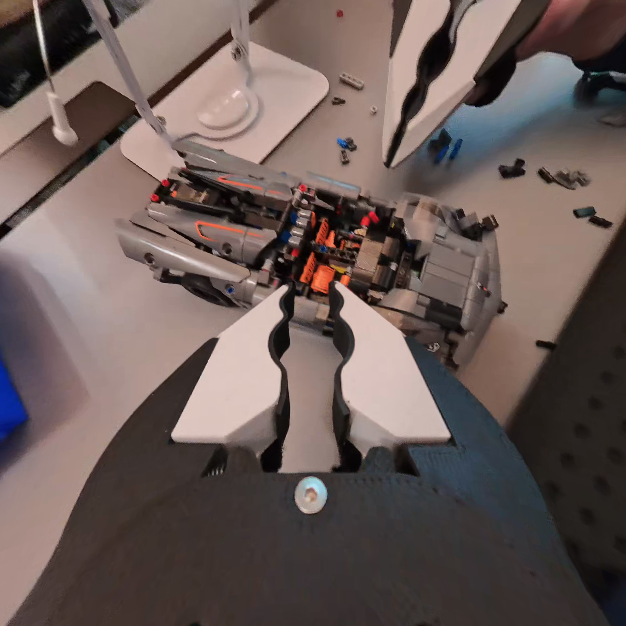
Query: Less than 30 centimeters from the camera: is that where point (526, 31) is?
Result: yes
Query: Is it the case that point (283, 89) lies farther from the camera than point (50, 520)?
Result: yes
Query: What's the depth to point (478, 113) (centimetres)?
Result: approx. 28.6 centimeters
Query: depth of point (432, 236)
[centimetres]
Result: approx. 18.8 centimeters
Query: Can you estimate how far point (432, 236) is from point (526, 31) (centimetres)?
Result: approx. 12.0 centimeters
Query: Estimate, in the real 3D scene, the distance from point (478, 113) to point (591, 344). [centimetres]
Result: approx. 25.9 centimeters
